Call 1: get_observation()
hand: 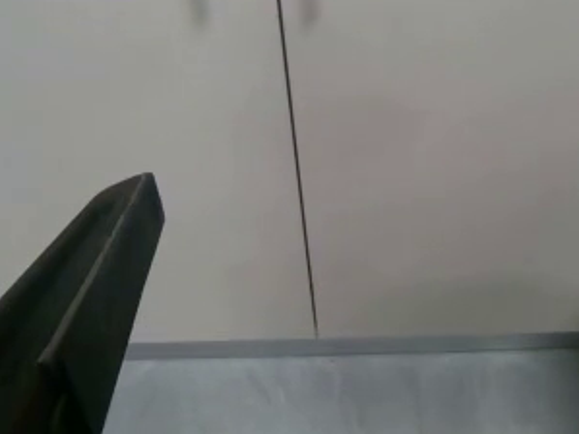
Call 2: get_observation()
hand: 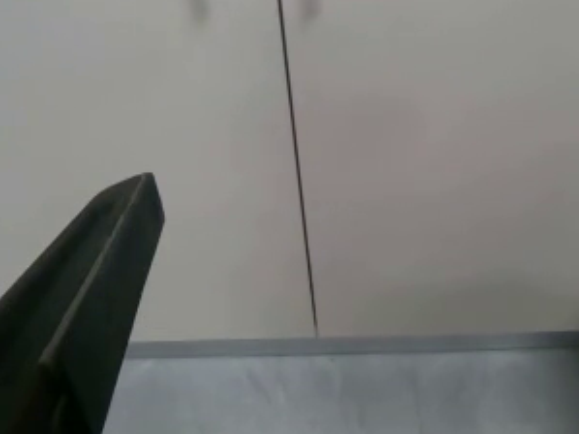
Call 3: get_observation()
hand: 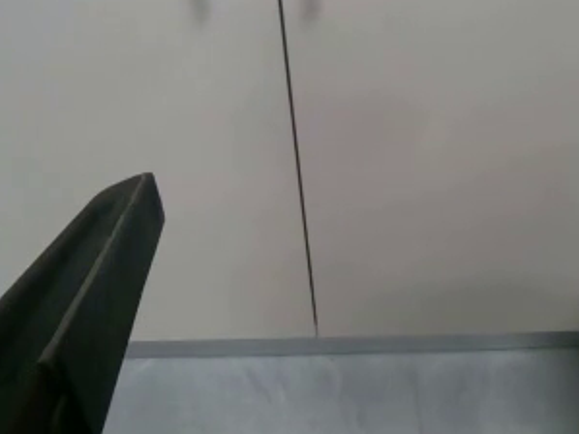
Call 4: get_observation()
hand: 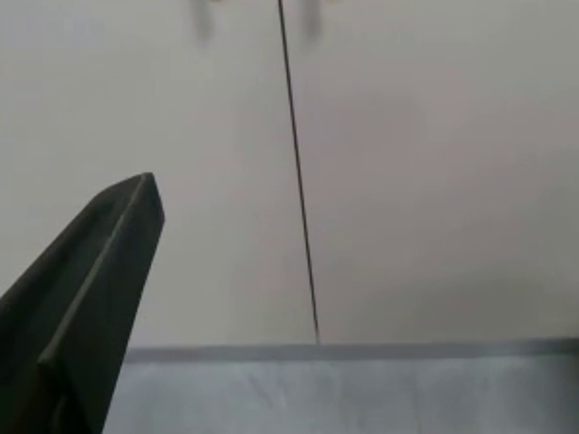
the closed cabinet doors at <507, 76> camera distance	47.6 centimeters
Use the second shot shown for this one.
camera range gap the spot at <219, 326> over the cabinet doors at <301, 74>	21.9 centimeters
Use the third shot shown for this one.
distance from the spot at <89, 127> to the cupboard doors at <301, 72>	18.3 centimeters
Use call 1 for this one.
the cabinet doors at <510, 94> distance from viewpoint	48.8 centimeters
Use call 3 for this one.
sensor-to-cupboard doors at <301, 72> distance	48.6 centimeters
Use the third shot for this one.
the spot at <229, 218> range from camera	59.4 centimeters
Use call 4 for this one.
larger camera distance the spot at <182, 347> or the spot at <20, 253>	the spot at <182, 347>
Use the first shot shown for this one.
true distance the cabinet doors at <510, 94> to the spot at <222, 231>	29.2 centimeters
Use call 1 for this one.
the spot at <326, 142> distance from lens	53.0 centimeters
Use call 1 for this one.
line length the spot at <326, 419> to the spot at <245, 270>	23.8 centimeters
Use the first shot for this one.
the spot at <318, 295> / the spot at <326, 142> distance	19.9 centimeters
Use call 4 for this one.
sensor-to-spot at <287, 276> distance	64.3 centimeters
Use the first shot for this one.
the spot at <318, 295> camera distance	66.5 centimeters
